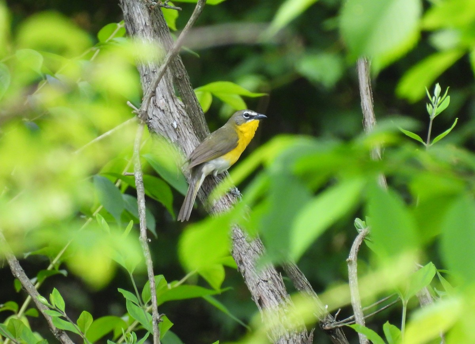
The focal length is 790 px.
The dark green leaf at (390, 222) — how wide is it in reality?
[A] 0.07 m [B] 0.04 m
B
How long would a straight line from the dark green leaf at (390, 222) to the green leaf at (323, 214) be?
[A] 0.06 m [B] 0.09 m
A
